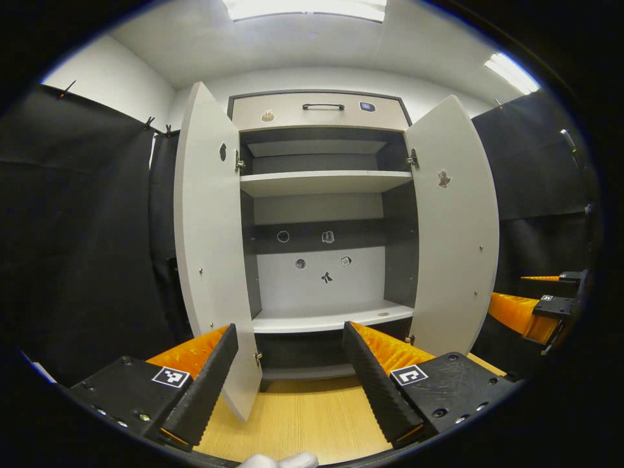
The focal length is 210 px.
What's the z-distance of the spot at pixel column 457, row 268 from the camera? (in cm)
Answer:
30.6
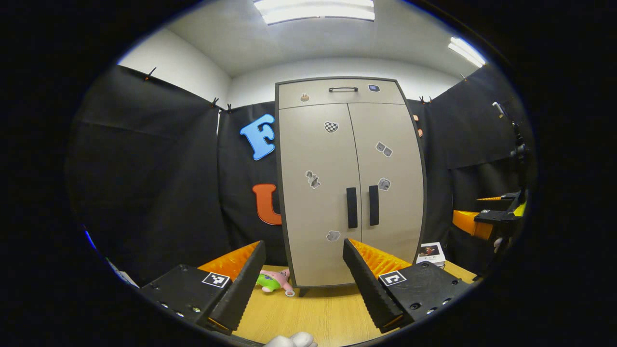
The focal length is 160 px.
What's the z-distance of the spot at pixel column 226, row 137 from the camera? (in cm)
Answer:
98.2
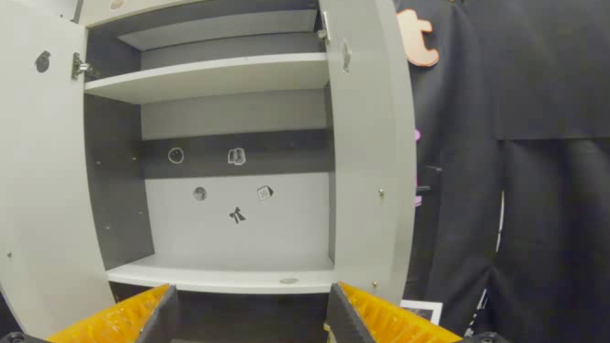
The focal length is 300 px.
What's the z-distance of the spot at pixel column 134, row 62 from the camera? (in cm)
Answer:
64.5
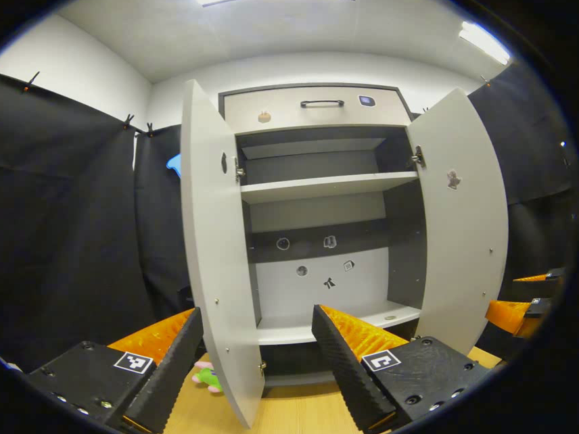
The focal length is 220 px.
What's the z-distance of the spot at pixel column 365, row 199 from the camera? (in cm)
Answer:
69.3
